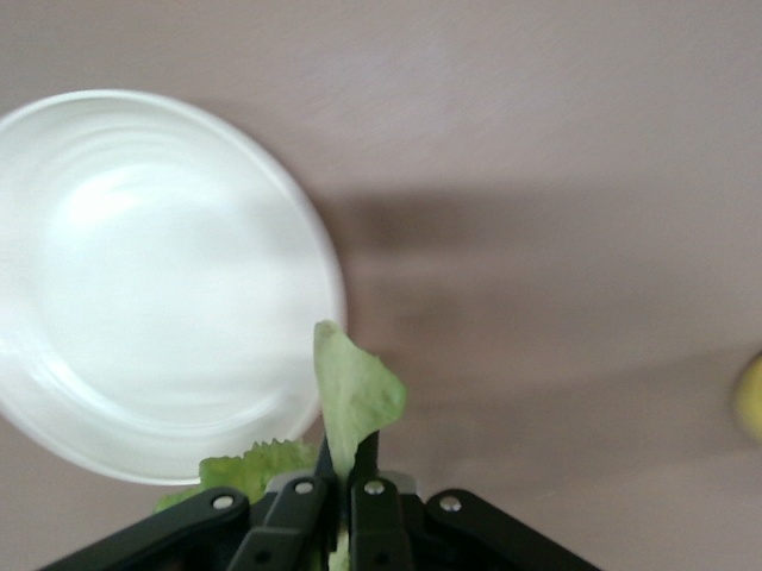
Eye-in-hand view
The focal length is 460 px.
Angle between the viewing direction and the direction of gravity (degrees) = 16
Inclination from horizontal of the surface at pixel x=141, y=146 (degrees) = 21
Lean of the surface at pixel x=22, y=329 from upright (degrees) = 65
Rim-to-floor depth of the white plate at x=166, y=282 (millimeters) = 16
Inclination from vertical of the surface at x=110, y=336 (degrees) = 88
